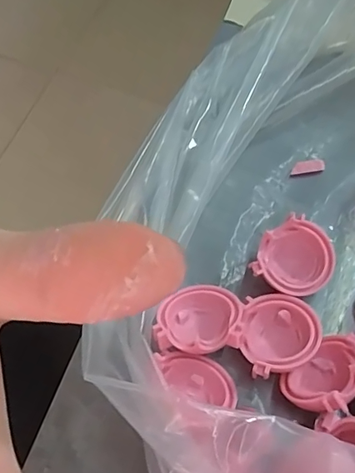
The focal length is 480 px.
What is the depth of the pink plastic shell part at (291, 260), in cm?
18.6
